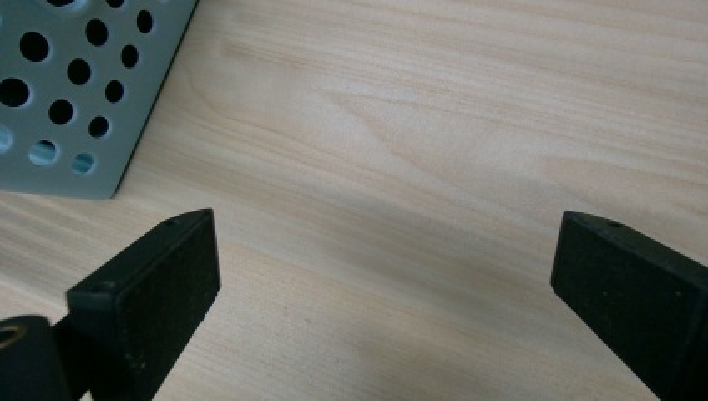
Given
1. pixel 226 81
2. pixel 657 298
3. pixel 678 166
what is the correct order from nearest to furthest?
pixel 657 298, pixel 678 166, pixel 226 81

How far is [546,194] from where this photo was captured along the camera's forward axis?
13.0cm

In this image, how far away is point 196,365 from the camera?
14.3 cm

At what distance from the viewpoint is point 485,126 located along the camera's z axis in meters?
0.137

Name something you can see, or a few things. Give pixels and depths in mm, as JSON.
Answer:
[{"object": "basket", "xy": [75, 92], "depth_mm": 124}]

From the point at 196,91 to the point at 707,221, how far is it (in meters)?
0.199

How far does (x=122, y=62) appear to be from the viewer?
0.138 m

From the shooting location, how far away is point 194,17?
16.4 centimetres

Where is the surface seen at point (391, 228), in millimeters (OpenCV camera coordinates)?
(15, 10, 137)

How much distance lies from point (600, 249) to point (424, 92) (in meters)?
0.088

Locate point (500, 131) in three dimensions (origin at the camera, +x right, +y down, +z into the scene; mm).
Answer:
(55, -26, 135)

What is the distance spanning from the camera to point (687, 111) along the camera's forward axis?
125 mm

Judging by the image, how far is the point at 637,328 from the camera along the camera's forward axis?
0.069 meters

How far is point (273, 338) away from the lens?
0.457ft

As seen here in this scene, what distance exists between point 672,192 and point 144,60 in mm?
203

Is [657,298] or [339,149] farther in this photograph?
[339,149]

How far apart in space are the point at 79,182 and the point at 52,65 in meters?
0.043
